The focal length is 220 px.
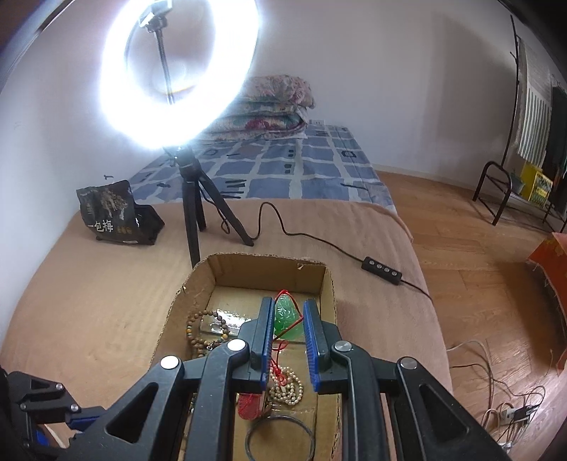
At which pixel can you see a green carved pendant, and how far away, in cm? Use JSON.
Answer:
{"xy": [287, 317], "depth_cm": 12.7}

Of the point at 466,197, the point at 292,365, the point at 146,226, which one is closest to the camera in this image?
the point at 292,365

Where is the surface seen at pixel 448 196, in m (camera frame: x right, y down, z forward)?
(1.175, -0.359, 1.217)

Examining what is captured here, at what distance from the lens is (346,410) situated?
0.050 meters

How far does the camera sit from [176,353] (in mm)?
202

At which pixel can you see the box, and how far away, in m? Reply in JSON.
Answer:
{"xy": [269, 264], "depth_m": 0.276}

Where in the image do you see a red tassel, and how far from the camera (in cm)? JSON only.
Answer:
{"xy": [249, 405], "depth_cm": 14.8}

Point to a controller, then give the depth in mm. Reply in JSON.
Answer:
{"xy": [380, 270], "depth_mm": 322}

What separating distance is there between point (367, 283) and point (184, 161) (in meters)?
0.326

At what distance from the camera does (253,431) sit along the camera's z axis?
0.162 m

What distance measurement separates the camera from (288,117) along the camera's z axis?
88.5 centimetres

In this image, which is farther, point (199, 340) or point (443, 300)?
point (443, 300)

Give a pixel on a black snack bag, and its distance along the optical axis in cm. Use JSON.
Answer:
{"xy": [112, 217], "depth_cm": 35.9}

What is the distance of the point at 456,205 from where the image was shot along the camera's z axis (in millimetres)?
1126

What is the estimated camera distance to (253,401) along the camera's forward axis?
0.150 meters

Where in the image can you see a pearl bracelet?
[287, 387]

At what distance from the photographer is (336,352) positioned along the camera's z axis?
0.242ft

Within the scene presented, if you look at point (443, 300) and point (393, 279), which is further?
point (443, 300)

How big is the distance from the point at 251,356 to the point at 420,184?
1.679 metres

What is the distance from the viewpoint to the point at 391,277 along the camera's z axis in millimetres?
313

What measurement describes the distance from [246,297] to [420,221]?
3.472ft

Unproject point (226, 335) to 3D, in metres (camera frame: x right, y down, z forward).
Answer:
(-0.072, 0.110, 0.247)

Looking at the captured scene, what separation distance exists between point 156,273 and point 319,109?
1381 millimetres
